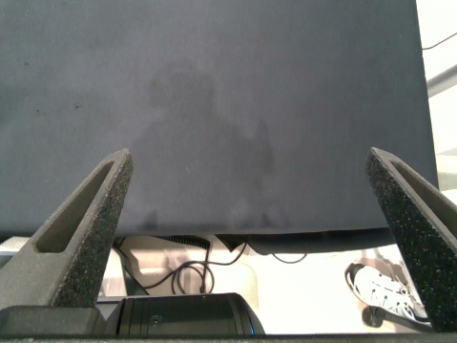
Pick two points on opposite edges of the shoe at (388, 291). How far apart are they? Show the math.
True size ~ 10.7 cm
Edges: (381, 307), (395, 280)
Size in the image = sqrt((395 - 381)**2 + (307 - 280)**2) = 30 px
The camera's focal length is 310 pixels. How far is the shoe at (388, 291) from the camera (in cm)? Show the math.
Depth = focal length * true size / size in the image = 310 * 10.7 / 30 = 110.6 cm
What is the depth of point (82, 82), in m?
0.281
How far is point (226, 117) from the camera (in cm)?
30.1
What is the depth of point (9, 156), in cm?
26.0
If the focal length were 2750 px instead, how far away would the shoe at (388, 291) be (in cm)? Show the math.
Depth = focal length * true size / size in the image = 2750 * 10.7 / 30 = 980.8 cm
